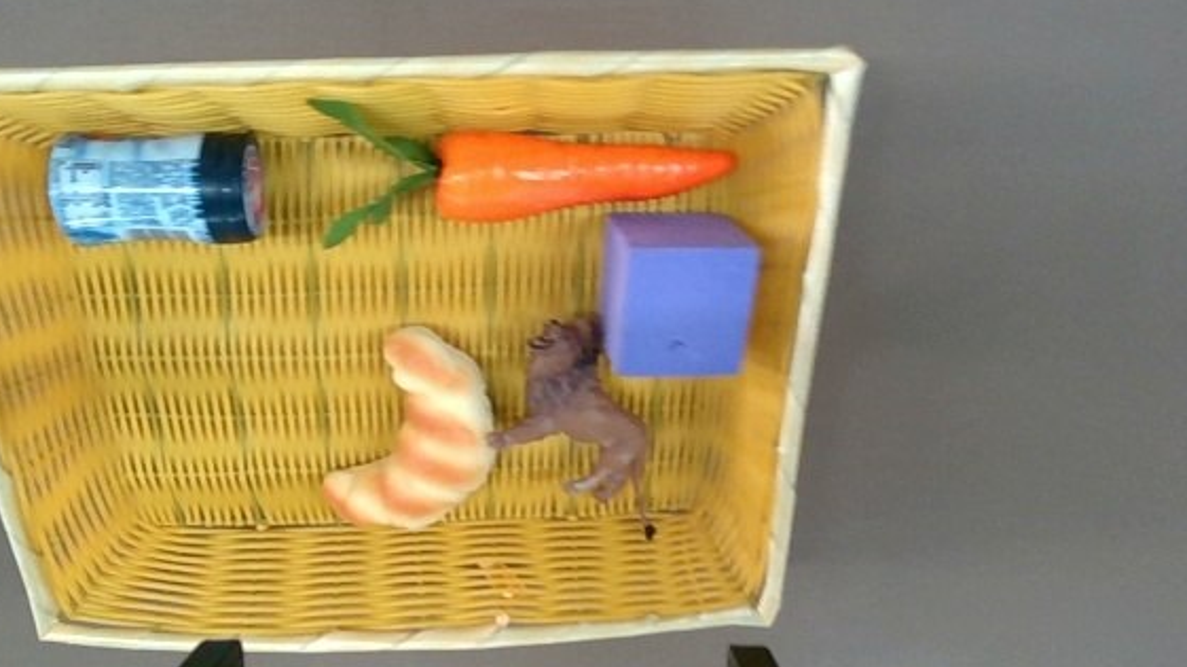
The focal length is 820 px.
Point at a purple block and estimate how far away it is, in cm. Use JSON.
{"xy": [682, 272], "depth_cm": 36.3}
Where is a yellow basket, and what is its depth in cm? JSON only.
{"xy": [166, 394], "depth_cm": 43.1}
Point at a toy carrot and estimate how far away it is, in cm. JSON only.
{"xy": [494, 176], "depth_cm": 36.2}
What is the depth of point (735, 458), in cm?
44.0
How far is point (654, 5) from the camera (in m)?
0.374
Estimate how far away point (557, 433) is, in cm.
42.3
